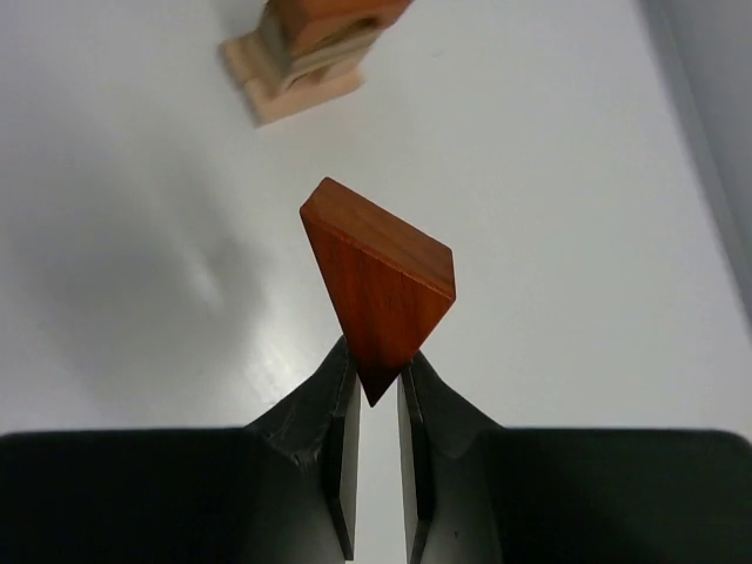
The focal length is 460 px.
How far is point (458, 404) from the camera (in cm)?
9.2
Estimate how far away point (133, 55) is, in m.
0.258
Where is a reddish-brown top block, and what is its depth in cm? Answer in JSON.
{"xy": [388, 275], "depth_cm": 10.5}
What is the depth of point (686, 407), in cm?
46.2
